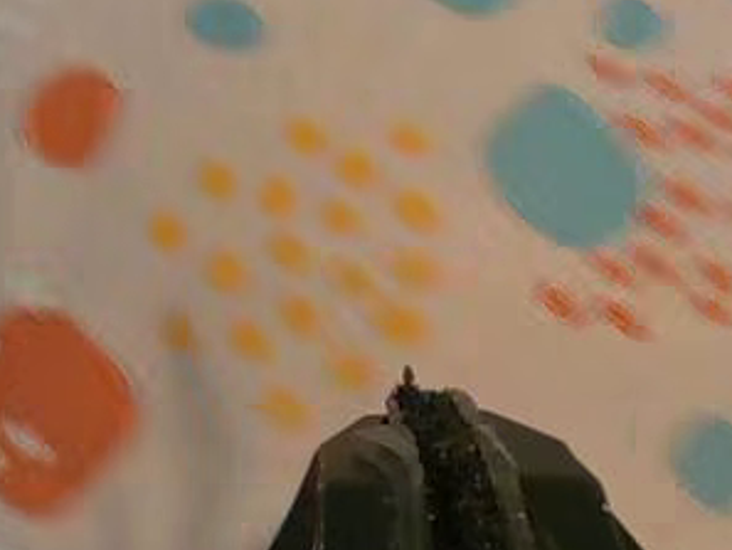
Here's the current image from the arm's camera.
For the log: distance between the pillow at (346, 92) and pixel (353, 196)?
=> The distance from the pillow at (346, 92) to pixel (353, 196) is 0.021 m.
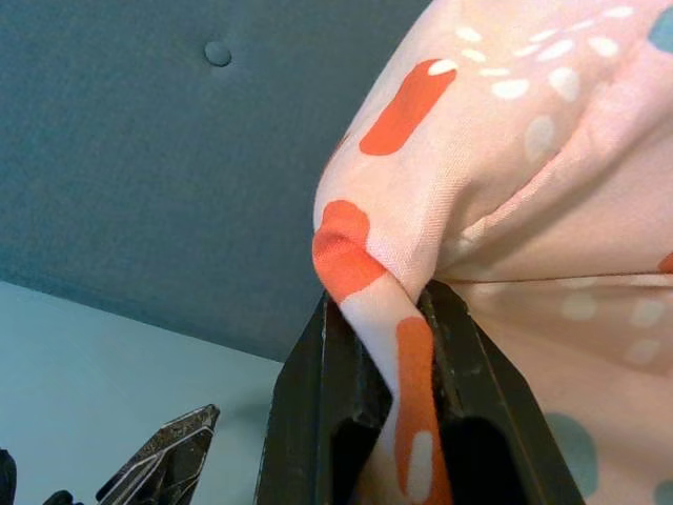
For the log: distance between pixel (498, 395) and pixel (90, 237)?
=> The distance from pixel (498, 395) to pixel (90, 237) is 0.312 m.
